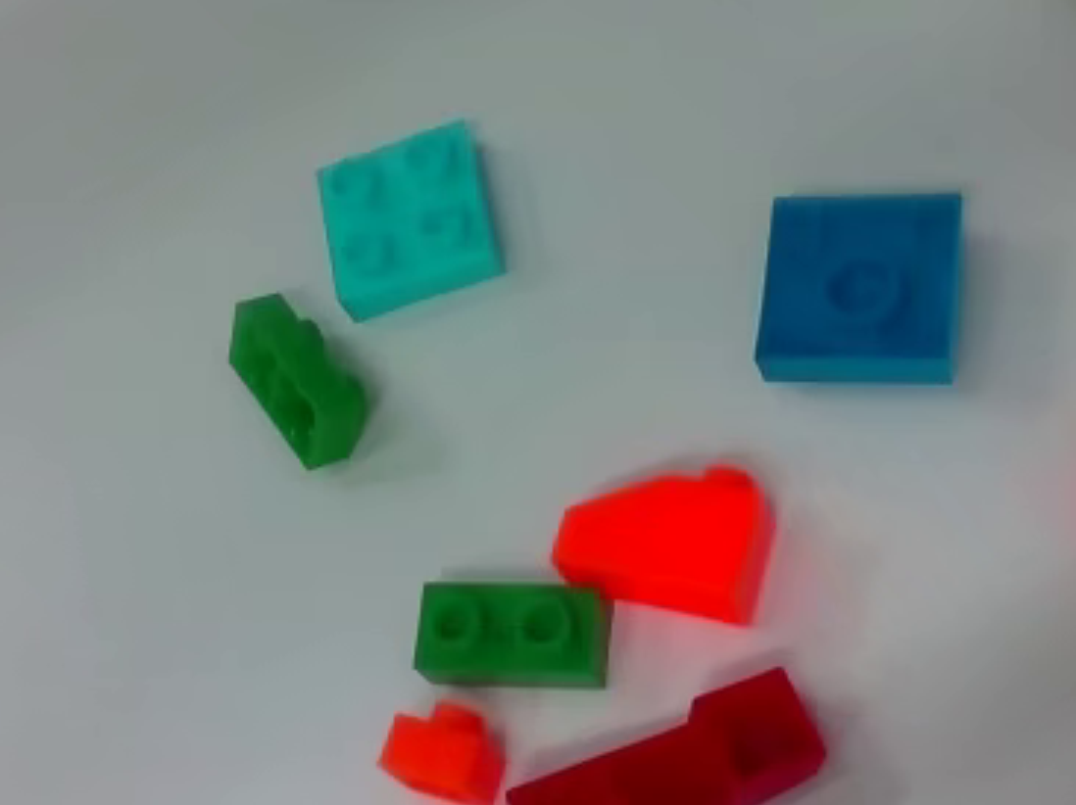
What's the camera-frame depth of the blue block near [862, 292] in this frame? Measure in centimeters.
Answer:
Around 30.1 cm.
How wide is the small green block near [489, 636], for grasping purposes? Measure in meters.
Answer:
Around 0.016 m.
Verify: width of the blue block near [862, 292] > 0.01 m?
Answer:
Yes.
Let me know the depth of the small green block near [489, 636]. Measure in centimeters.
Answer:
Around 29.9 cm.
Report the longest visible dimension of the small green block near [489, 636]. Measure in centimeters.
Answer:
Around 3.2 cm.
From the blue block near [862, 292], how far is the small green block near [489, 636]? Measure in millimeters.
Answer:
Around 86 mm.
